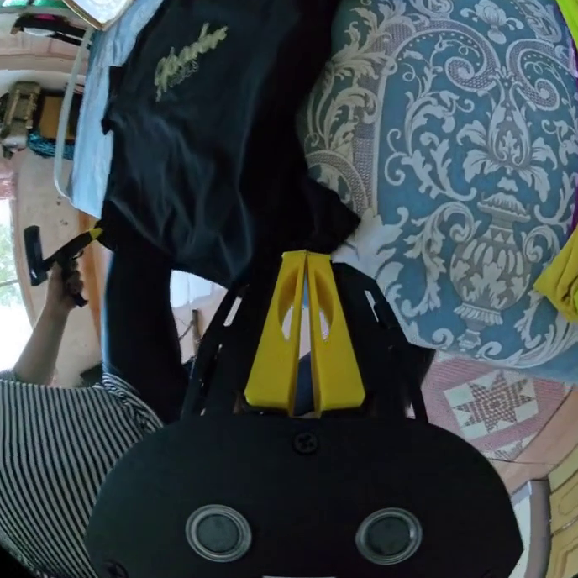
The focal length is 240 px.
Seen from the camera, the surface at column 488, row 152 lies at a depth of 143 mm.
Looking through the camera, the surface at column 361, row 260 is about 233 mm away.
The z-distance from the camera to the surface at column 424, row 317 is 211 mm.
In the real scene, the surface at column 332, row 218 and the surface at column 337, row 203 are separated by 17 mm, point to point.
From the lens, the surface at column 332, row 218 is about 230 mm away.
